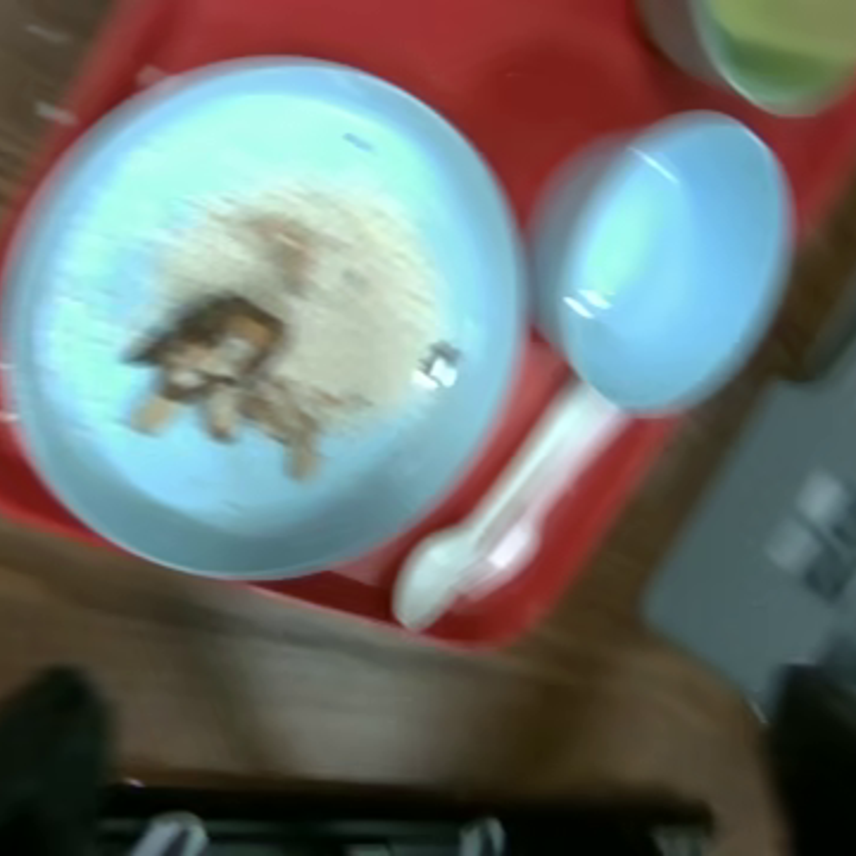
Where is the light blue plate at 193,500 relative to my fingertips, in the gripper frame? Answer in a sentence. Move the gripper 92 mm left, 79 mm down and 178 mm forward.
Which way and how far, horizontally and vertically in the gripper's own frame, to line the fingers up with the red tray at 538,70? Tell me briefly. It's 38 mm right and 66 mm up.
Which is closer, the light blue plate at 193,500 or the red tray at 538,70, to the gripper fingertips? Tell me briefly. Pretty sure it's the light blue plate.
